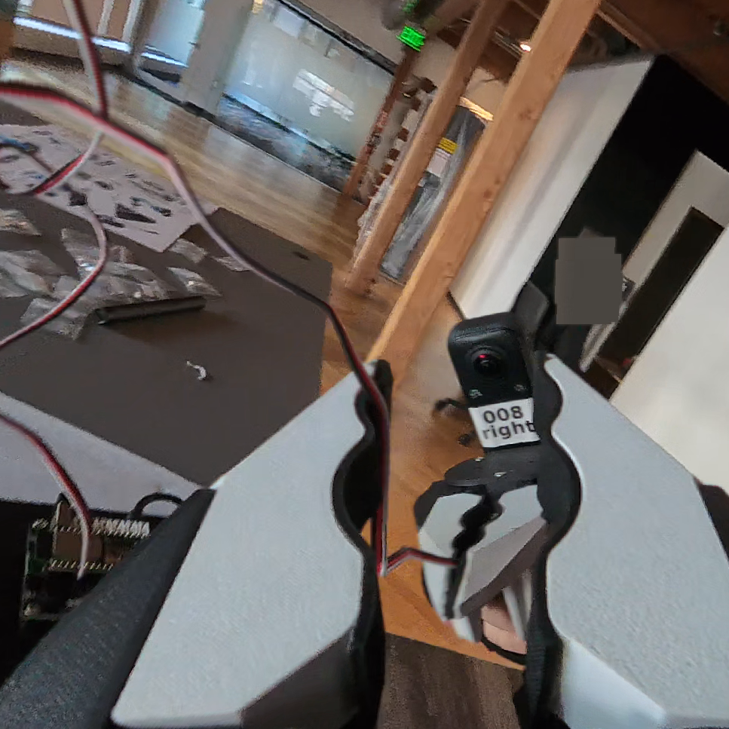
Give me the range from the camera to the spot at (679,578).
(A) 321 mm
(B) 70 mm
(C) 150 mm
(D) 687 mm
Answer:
B
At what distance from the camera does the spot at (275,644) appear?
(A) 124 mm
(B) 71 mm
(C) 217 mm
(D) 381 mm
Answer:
B
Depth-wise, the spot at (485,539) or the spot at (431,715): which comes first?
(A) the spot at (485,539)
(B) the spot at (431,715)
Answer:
A
